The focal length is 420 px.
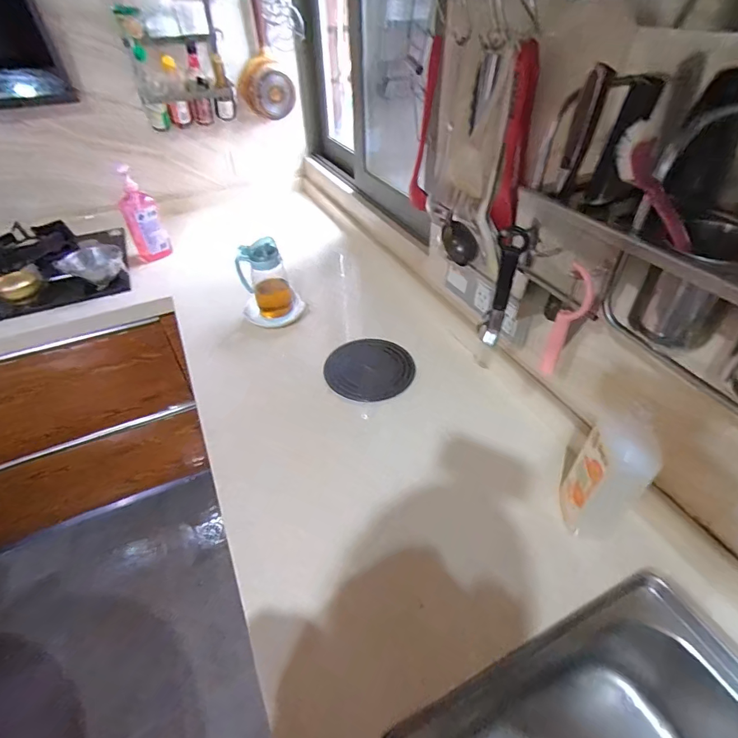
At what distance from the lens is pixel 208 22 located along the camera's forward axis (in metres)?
1.165

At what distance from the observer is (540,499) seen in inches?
25.42

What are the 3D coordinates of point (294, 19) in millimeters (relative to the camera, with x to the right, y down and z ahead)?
(-225, -1053, 1252)

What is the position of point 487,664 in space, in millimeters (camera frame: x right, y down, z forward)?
(143, 356, 501)

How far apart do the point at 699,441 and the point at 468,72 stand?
2.063 ft

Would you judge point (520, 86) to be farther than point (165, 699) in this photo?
No

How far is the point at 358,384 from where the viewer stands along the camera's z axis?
839 mm

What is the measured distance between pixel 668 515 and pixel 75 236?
1.557m

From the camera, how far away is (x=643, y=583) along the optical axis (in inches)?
22.80

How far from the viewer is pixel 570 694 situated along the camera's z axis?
63.4 cm

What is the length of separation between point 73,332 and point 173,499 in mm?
736

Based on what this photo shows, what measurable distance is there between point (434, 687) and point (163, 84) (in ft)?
4.899

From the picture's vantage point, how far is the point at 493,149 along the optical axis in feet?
2.049

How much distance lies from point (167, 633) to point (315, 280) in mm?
1121

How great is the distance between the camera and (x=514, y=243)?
54.3 cm

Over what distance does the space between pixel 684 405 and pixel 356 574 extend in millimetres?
485

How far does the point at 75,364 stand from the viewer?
3.529 feet

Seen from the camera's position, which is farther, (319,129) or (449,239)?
(319,129)

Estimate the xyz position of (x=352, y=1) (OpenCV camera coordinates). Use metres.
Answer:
(-0.040, -0.882, 0.999)

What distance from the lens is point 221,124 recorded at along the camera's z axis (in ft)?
4.414

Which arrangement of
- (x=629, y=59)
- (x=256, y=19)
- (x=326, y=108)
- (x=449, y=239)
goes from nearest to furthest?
(x=629, y=59)
(x=449, y=239)
(x=256, y=19)
(x=326, y=108)

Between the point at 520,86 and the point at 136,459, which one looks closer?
the point at 520,86

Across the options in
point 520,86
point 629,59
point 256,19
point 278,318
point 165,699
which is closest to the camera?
point 629,59
